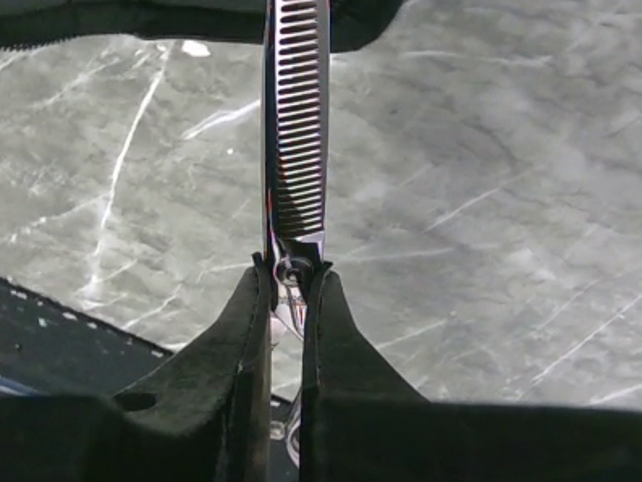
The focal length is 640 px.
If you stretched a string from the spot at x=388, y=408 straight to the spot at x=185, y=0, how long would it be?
17.2 centimetres
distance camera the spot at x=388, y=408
3.4 centimetres
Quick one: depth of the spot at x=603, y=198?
22.8 centimetres
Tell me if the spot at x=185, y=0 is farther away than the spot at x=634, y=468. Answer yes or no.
Yes
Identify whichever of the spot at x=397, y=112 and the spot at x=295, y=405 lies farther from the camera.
The spot at x=397, y=112
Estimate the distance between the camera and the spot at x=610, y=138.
21.2 centimetres
